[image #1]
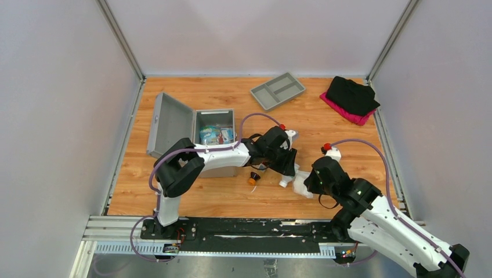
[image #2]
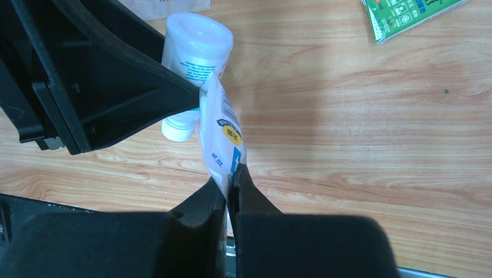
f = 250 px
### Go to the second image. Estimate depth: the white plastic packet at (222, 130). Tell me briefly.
Roughly 5.2 inches from the viewpoint.

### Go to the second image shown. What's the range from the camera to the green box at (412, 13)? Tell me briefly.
The green box at (412, 13) sits about 6.5 inches away.

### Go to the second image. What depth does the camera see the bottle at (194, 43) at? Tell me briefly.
Looks like 5.7 inches.

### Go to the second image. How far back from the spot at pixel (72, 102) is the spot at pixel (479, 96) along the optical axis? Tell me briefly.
My estimate is 2.4 inches.

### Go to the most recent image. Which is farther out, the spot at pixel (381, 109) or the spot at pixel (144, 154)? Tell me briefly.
That's the spot at pixel (144, 154).

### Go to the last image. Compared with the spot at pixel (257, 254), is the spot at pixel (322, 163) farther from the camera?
Yes.

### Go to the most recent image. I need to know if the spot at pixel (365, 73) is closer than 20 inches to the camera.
Yes.

